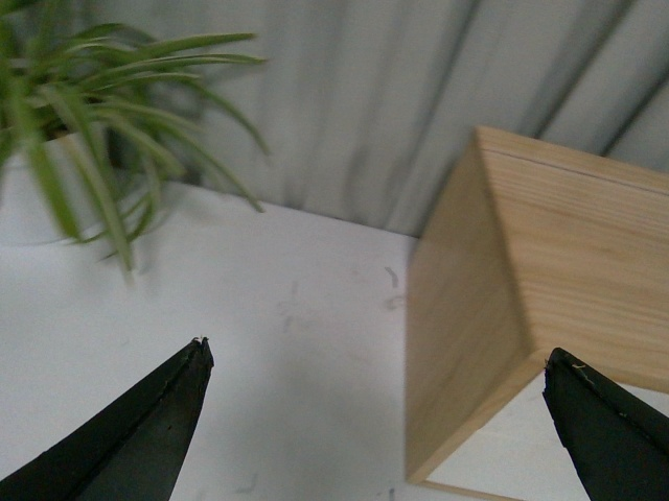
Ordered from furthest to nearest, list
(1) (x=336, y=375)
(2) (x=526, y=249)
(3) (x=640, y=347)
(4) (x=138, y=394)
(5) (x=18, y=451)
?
(1) (x=336, y=375), (5) (x=18, y=451), (2) (x=526, y=249), (3) (x=640, y=347), (4) (x=138, y=394)

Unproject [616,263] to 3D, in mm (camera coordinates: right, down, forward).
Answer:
(187, 5, 275)

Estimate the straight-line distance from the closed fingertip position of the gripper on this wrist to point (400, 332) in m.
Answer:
0.374

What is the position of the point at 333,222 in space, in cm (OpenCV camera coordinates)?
(-0.1, -4.6, 57.5)

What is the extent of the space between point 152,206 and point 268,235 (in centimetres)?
14.0

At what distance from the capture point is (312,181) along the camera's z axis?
538 millimetres

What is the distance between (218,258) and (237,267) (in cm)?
2.6

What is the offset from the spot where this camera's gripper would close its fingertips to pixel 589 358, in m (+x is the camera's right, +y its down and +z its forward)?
(0.118, 0.029, 0.104)

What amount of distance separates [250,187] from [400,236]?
0.216m

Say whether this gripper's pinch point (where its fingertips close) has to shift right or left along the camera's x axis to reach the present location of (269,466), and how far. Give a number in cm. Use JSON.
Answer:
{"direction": "left", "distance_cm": 6.2}

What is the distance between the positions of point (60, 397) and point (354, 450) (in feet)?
0.818

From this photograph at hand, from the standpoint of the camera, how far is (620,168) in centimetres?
40.0

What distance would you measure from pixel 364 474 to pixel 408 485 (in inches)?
1.50

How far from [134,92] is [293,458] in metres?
0.390

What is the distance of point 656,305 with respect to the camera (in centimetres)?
25.1

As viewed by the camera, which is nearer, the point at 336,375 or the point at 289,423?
the point at 289,423

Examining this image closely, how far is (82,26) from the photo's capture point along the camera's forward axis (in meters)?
0.429

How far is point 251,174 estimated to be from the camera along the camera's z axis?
54.1 cm

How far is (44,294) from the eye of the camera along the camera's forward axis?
399 mm

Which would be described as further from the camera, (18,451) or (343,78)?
(343,78)

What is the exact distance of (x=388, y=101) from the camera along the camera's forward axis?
0.443 metres

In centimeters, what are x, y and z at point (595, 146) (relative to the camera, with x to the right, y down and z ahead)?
(27.6, -11.6, 43.7)

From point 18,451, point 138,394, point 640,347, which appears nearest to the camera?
point 138,394

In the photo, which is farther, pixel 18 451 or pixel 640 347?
pixel 18 451

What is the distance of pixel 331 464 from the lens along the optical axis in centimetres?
34.6

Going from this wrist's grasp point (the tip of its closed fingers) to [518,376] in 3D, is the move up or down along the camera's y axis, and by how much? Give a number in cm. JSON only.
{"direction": "down", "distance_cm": 4.2}

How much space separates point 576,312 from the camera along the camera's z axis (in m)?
0.230
